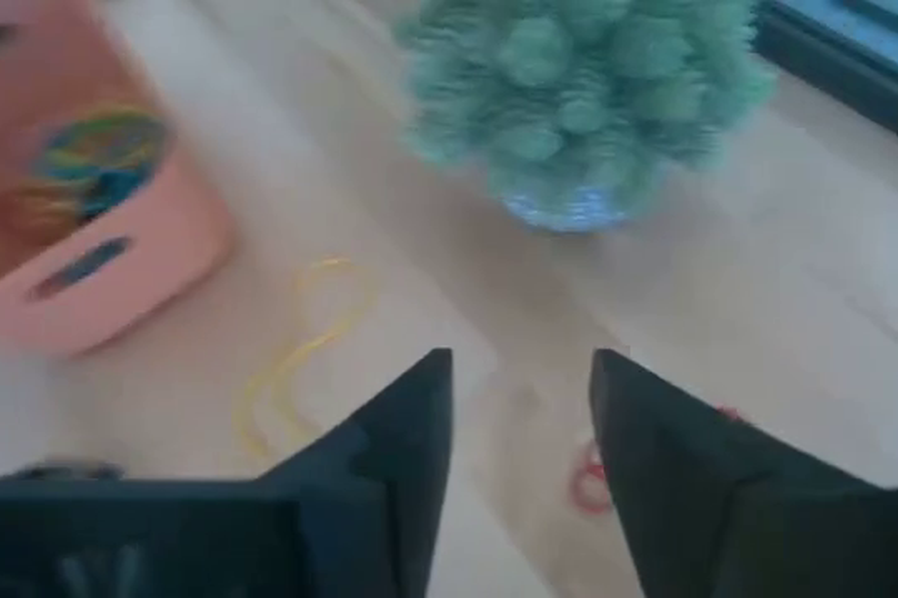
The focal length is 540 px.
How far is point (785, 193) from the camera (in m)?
0.283
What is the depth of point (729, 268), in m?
0.268
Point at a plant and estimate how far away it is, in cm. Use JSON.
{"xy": [586, 92], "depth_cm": 18.2}
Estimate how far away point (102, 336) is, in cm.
28.1
